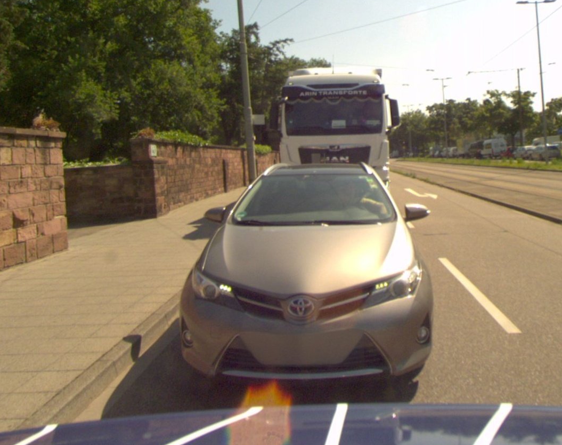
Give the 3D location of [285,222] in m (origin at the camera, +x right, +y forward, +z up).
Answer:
(0.08, 5.24, 0.02)

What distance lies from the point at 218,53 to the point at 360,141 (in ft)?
104

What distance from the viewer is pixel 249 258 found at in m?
3.61

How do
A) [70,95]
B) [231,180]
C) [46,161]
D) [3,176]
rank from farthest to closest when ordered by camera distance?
[70,95] > [231,180] > [46,161] > [3,176]

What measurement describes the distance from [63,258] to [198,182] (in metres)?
8.79

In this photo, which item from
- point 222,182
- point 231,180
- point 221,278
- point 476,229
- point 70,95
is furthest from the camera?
point 70,95

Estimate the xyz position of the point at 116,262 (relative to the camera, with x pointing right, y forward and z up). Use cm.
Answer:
(-253, 828, -58)

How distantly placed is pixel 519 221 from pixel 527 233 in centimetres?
174

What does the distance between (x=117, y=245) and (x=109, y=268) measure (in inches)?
89.6

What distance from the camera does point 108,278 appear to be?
7108mm

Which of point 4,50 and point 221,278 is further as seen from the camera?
point 4,50

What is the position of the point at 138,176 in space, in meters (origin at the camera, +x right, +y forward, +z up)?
(-3.55, 13.00, 1.24)

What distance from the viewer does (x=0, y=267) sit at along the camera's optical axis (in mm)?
7225

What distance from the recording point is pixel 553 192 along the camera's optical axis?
15.1 m

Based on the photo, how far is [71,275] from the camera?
7.48m

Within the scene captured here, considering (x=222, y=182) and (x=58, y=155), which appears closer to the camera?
(x=58, y=155)

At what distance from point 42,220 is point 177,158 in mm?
7238

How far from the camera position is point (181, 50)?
31.4 metres

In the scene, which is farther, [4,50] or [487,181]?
[487,181]

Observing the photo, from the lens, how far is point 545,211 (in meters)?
11.4

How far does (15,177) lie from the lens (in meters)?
7.51

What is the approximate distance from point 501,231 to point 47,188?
8.33 meters

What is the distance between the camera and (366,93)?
10374 millimetres
